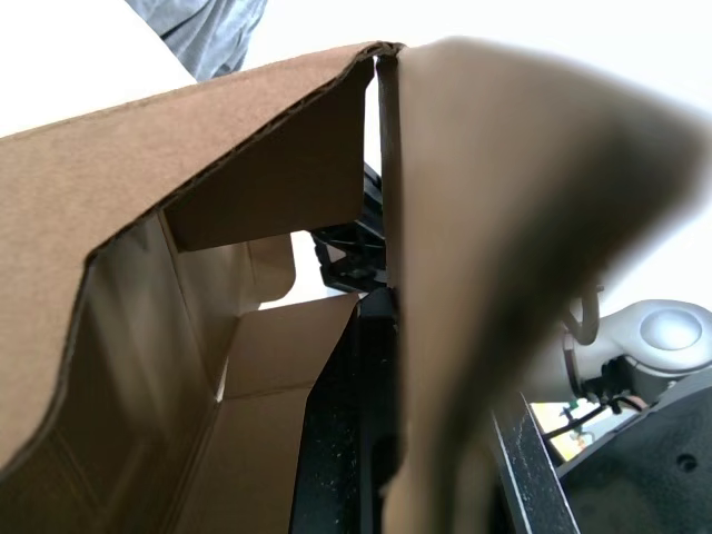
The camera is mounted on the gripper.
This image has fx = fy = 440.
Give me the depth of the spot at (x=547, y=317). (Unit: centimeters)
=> 6.7
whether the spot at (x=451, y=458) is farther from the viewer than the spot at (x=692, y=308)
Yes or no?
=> No.
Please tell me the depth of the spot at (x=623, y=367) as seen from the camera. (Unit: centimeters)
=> 31.5
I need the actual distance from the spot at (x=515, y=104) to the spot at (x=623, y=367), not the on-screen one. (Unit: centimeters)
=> 30.3
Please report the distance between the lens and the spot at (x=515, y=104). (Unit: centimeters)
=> 8.2
